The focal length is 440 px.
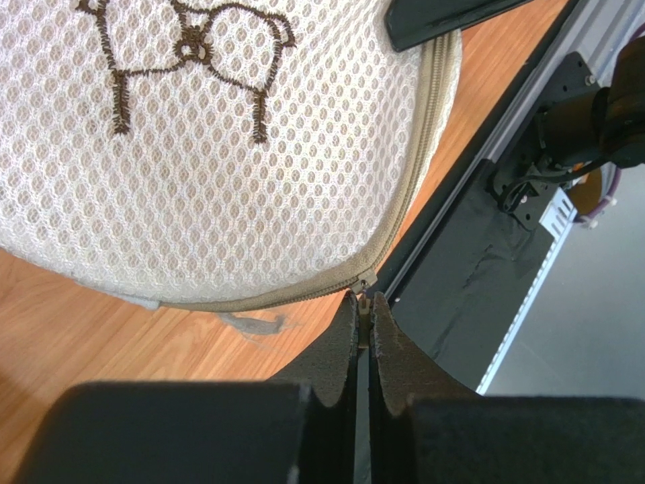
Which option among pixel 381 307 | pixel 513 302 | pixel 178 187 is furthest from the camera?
pixel 513 302

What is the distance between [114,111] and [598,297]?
48.8cm

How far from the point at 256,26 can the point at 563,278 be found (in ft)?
1.313

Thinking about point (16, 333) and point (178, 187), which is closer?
point (178, 187)

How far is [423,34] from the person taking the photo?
0.490 feet

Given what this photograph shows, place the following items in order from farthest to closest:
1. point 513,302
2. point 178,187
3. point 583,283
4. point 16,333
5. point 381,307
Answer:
point 583,283
point 513,302
point 16,333
point 178,187
point 381,307

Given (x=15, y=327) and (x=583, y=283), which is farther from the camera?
(x=583, y=283)

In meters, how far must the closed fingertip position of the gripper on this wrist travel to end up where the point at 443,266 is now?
0.233

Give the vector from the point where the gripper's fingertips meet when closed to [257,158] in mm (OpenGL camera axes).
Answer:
(-37, 49, -4)

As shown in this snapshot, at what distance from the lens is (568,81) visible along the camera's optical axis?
0.425 metres

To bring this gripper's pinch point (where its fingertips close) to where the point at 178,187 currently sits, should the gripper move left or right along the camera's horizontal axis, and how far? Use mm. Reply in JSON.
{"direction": "left", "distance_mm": 62}

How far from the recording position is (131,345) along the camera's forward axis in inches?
10.61

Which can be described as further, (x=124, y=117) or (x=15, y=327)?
(x=15, y=327)

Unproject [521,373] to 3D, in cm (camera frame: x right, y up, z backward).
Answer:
(19.0, -12.6, -39.7)

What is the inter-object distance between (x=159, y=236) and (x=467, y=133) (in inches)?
12.23

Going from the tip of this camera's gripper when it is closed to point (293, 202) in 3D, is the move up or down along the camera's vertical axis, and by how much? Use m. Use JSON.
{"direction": "up", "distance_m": 0.034}

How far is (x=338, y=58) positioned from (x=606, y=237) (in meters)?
0.437

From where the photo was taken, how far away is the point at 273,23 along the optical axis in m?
0.154

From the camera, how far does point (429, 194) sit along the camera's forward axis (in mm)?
362

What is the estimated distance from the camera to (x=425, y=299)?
35.4 cm

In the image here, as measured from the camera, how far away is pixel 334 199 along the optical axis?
15.7 centimetres

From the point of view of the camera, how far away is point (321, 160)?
0.515 ft

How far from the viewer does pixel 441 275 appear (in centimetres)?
36.3

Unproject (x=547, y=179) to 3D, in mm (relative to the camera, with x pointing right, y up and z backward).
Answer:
(215, 59, -395)

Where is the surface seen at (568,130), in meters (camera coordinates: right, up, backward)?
(0.221, 0.101, -0.370)

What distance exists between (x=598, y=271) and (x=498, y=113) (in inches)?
8.38

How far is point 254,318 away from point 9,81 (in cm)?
19.4
